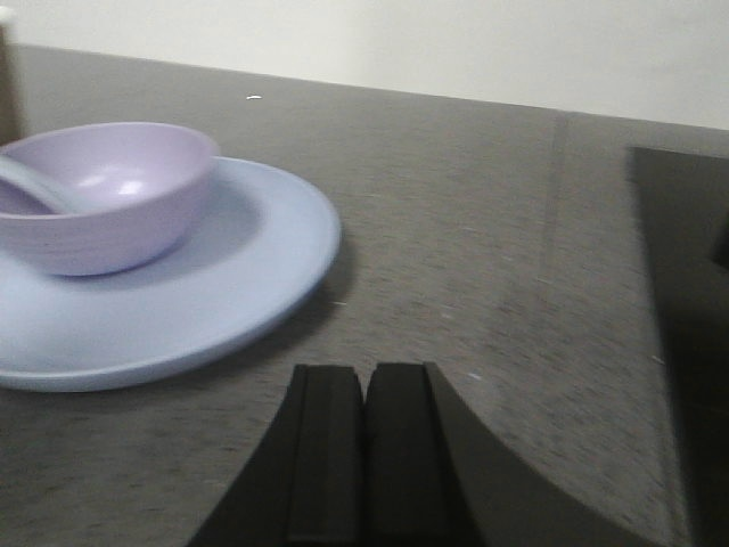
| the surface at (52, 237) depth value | 27.0 centimetres |
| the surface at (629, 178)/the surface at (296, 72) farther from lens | the surface at (296, 72) |
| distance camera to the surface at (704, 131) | 56.9 centimetres |
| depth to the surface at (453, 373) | 27.1 centimetres |
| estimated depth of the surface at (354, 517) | 7.3 centimetres |
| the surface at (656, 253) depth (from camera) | 36.1 centimetres |
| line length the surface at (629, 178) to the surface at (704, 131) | 17.1 centimetres |
